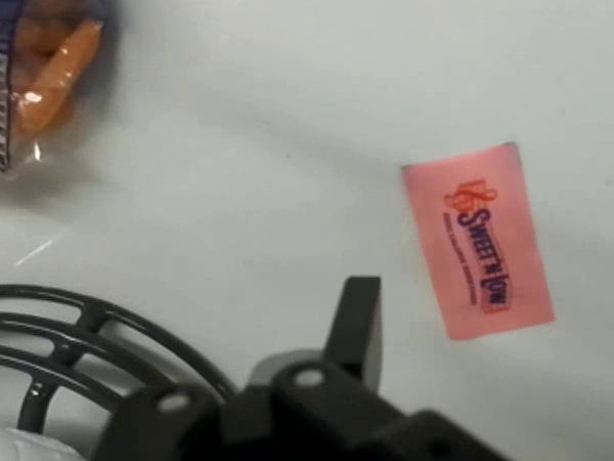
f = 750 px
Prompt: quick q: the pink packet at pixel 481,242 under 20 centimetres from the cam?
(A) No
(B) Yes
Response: (A) No

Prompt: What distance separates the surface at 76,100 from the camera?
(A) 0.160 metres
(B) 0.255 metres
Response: (B) 0.255 metres

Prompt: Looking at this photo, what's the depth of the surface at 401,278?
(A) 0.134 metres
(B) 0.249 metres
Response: (B) 0.249 metres

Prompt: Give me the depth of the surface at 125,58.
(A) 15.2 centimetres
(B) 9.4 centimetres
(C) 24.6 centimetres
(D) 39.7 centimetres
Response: (C) 24.6 centimetres

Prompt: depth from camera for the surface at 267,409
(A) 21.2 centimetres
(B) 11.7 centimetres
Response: (B) 11.7 centimetres

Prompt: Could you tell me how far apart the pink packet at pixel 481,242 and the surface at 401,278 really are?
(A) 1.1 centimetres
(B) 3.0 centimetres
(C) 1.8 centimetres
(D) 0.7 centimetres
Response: (B) 3.0 centimetres

